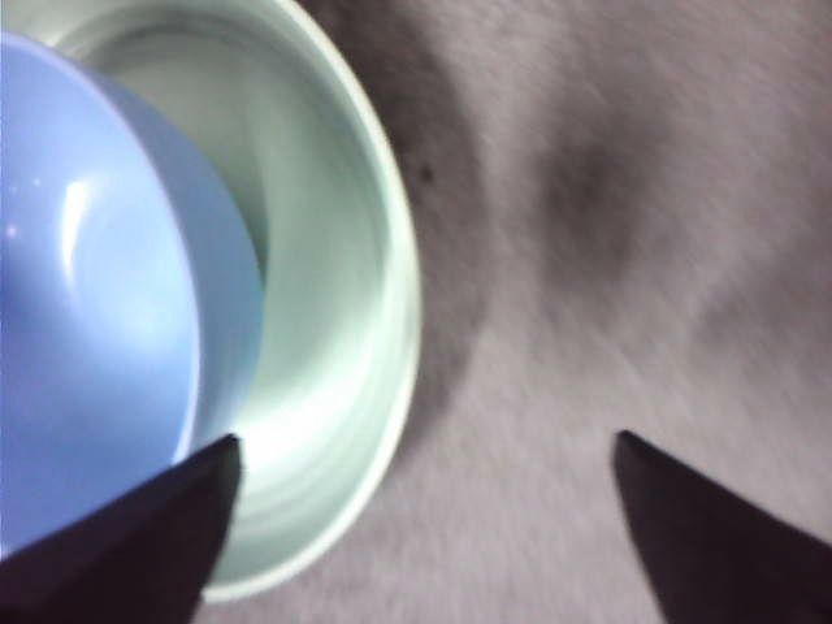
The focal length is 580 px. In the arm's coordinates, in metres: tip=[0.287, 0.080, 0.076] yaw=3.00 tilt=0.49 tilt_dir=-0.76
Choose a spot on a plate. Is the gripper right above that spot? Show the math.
Plate: pixel (325, 260)
Spot straight below the gripper: (499, 397)
Gap right in the image: about -0.055 m
Gap up in the image: about 0.039 m
Image right, in the arm's axes = (cos(yaw), sin(yaw)) = (cos(3.00), sin(3.00)) = (-0.990, 0.141)
Image up, in the arm's axes = (-sin(yaw), cos(yaw)) = (-0.141, -0.990)
Move = gap right * image right + gap up * image up = -0.055 * (-0.990, 0.141) + 0.039 * (-0.141, -0.990) = (0.049, -0.046) m
Goal = tip + move = (0.287, 0.080) + (0.049, -0.046) = (0.336, 0.034) m
Length of the move = sqrt(0.049^2 + (-0.046)^2) = 0.067 m
Lined up (within 0.02 m)? 0.067 >= 0.02, so no
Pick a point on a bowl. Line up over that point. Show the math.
Bowl: pixel (78, 298)
Spot straight below the gripper: (499, 397)
Gap right in the image: about -0.145 m
Gap up in the image: about 0.024 m
Image right, in the arm's axes = (cos(yaw), sin(yaw)) = (cos(3.00), sin(3.00)) = (-0.990, 0.141)
Image up, in the arm's axes = (-sin(yaw), cos(yaw)) = (-0.141, -0.990)
Move = gap right * image right + gap up * image up = -0.145 * (-0.990, 0.141) + 0.024 * (-0.141, -0.990) = (0.140, -0.044) m
Goal = tip + move = (0.287, 0.080) + (0.140, -0.044) = (0.427, 0.036) m
Length of the move = sqrt(0.140^2 + (-0.044)^2) = 0.147 m
Lined up before moving (within 0.02 m)? 0.147 >= 0.02, so no
